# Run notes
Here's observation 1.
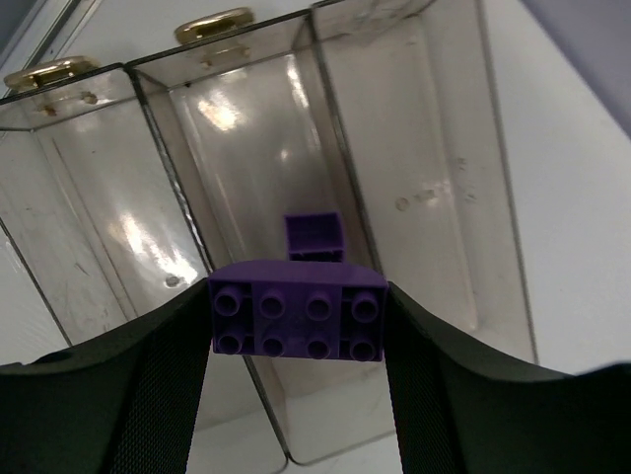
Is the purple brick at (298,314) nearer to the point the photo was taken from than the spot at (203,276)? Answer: Yes.
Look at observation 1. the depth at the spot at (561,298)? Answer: About 28.6 centimeters from the camera.
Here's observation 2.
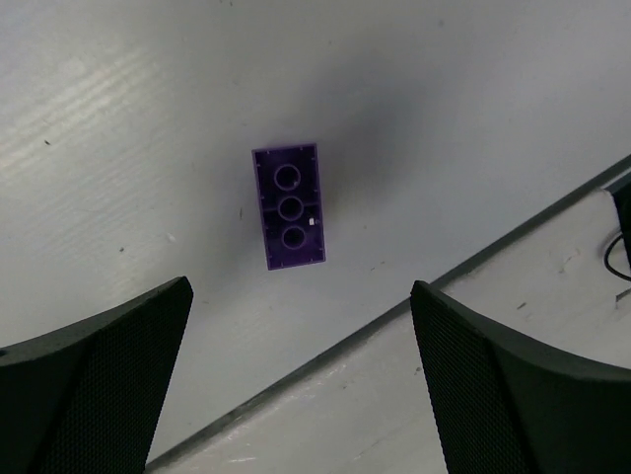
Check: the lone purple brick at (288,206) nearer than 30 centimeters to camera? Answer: Yes.
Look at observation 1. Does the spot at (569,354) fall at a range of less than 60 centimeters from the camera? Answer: Yes.
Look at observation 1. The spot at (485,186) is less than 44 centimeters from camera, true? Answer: Yes.
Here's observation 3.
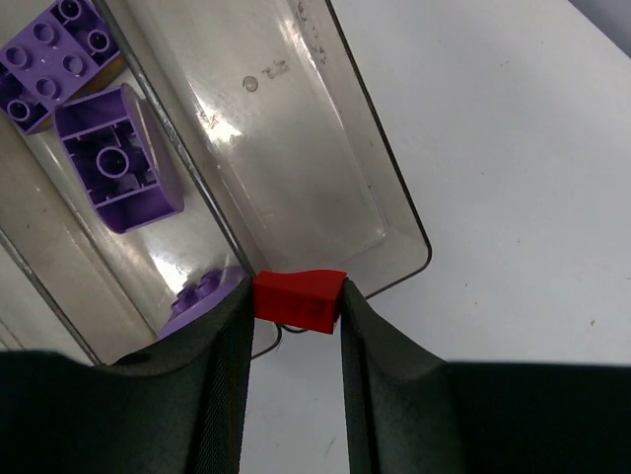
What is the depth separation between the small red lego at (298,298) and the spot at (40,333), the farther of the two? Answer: My estimate is 8.4 centimeters.
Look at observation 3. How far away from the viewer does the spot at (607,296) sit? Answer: Looks like 26.5 centimeters.
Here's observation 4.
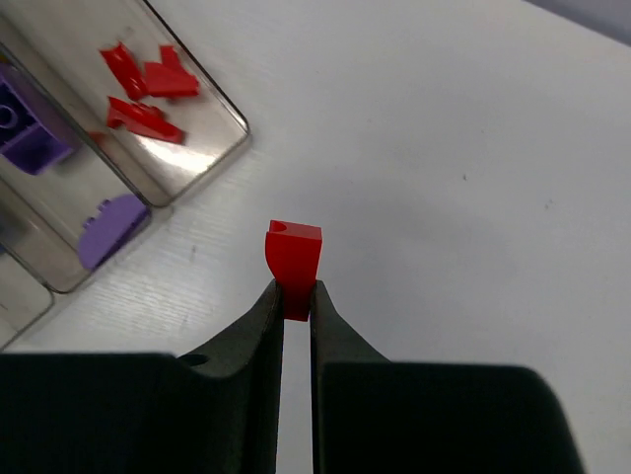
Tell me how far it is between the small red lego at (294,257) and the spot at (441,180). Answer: 21.2 centimeters or so.
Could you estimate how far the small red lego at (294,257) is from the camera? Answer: 13.5 centimeters from the camera.
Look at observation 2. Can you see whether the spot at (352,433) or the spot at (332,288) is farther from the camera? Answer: The spot at (352,433).
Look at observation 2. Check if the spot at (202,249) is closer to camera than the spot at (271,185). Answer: No.
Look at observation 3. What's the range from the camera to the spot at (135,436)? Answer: It's 5.6 centimeters away.
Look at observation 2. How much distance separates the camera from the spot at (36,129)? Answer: 17.6 centimeters from the camera.
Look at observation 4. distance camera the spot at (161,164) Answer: Depth: 28.3 centimeters.
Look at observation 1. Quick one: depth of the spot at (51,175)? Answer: The camera is 21.6 centimeters from the spot at (51,175).
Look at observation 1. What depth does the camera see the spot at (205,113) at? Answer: I'd estimate 22.1 centimeters.
